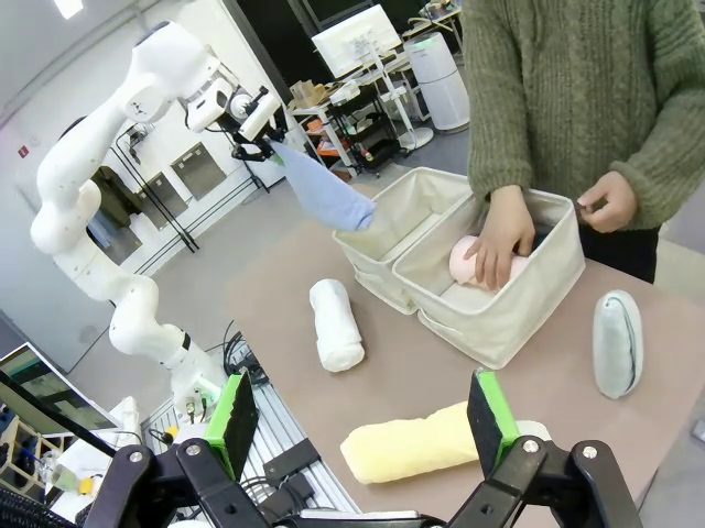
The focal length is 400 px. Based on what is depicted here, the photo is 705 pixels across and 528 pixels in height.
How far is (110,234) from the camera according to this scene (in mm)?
3620

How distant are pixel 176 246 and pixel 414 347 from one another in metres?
4.061

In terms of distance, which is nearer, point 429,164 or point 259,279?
point 259,279

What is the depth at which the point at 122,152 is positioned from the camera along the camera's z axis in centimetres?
356.6

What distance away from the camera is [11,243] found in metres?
3.067

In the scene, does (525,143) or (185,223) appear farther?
(185,223)

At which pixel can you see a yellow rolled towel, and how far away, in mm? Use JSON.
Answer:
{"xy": [413, 440], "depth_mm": 509}

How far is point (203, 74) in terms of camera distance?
54.0 centimetres

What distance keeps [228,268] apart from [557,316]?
305.5cm

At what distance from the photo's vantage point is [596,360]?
1.552ft

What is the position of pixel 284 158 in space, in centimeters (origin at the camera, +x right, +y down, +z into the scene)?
(-12.4, -20.8, 70.1)

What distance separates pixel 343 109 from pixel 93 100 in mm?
2608

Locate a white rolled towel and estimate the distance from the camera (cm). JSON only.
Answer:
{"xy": [335, 323], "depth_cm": 76.3}

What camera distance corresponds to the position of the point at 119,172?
11.854ft

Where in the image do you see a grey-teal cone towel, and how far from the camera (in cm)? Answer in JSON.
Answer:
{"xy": [617, 342], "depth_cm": 40.2}

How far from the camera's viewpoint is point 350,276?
97.2 centimetres

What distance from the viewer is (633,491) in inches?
14.41

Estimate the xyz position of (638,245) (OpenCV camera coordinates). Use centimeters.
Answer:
(59.4, -5.7, 68.5)

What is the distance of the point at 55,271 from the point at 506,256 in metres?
4.412

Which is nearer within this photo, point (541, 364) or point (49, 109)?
point (541, 364)
